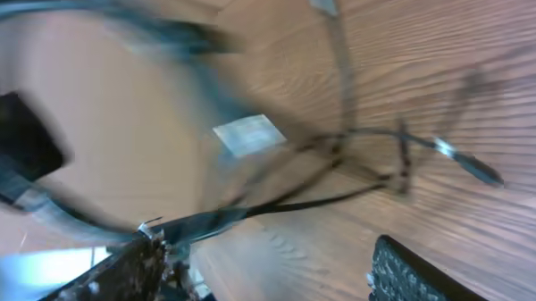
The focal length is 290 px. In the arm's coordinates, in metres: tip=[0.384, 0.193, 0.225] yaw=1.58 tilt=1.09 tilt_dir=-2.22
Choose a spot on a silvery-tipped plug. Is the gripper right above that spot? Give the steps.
Silvery-tipped plug: at (466, 162)
Going straight down, the gripper lands at: (529, 213)
Error right in the picture: about -0.040 m
Error up in the picture: about 0.042 m
Picture right, in the arm's axes = (cos(yaw), sin(yaw)) = (cos(1.58), sin(1.58)) = (-0.009, 1.000)
Picture up, in the arm's axes = (-sin(yaw), cos(yaw)) = (-1.000, -0.009)
Move = error right * picture right + error up * picture up = -0.040 * (-0.009, 1.000) + 0.042 * (-1.000, -0.009) = (-0.042, -0.040) m
New position = tip + move = (0.384, 0.193) + (-0.042, -0.040) = (0.342, 0.153) m
Length of the move = sqrt((-0.042)^2 + (-0.040)^2) = 0.058 m
Lined up (within 0.02 m)? 0.058 >= 0.02, so no
